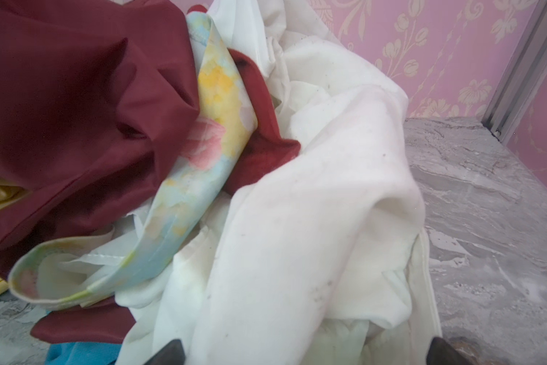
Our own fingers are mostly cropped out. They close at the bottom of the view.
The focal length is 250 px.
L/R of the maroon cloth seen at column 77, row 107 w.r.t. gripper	left
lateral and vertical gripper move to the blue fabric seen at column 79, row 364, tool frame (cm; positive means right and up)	[-14.0, -6.3]
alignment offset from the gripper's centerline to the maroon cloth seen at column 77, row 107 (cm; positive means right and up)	[-11.2, 7.6]
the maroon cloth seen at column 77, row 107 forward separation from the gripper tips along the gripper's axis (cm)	7.2
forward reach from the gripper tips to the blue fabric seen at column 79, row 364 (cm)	3.7
